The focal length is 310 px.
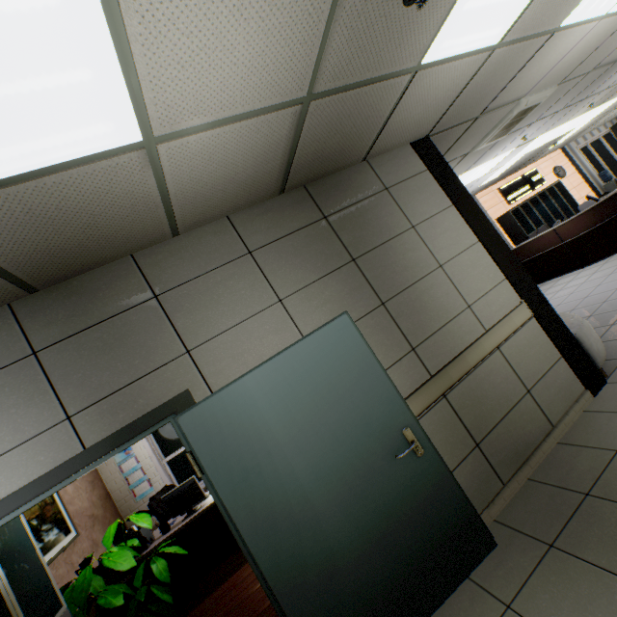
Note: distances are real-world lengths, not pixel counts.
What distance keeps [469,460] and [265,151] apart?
2.95m

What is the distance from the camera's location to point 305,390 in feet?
7.40

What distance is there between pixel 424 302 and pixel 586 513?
187 cm

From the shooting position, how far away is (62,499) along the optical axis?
4473 millimetres

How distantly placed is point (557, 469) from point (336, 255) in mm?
2606

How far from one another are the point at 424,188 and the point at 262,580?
3709mm

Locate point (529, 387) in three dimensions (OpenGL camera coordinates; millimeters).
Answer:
(2146, -762, -2992)

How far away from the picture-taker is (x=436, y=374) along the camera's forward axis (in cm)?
271

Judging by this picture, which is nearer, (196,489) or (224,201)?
(224,201)

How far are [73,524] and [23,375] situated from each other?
393 centimetres

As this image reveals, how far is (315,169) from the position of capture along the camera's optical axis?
2777 mm

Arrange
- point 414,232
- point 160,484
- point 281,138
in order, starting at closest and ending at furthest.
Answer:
point 281,138 < point 414,232 < point 160,484

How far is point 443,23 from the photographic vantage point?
204cm

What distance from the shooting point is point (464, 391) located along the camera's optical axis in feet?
9.16

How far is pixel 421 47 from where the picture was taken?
6.92 feet

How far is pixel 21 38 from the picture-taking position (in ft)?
3.19

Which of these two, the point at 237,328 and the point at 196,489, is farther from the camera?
the point at 196,489

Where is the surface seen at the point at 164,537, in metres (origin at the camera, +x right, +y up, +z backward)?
(-1.91, -3.03, -4.08)

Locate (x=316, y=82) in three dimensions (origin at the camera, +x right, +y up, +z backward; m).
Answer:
(0.05, 1.35, -1.85)

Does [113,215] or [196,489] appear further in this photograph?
[196,489]

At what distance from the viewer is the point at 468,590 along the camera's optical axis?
211cm

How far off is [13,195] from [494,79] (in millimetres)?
4190

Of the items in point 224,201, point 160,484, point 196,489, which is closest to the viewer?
point 224,201
